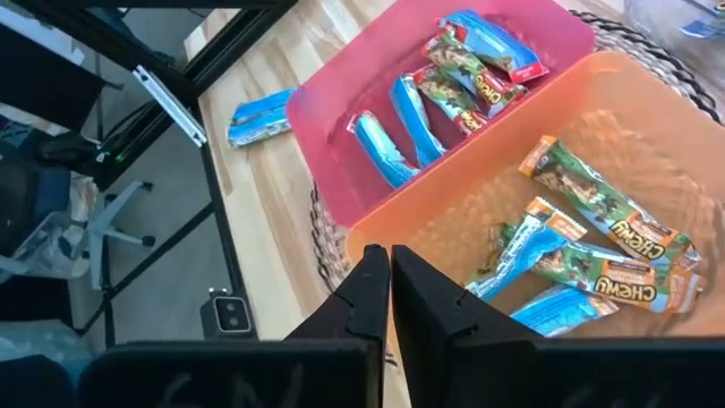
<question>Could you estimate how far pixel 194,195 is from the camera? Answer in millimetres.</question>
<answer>Somewhere near 1982 millimetres.</answer>
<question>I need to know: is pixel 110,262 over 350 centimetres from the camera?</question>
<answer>No</answer>
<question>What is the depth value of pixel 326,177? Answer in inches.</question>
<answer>About 15.0 inches.</answer>
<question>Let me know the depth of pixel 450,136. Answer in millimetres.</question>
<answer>The camera is 372 millimetres from pixel 450,136.</answer>
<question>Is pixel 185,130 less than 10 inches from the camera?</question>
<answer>No</answer>
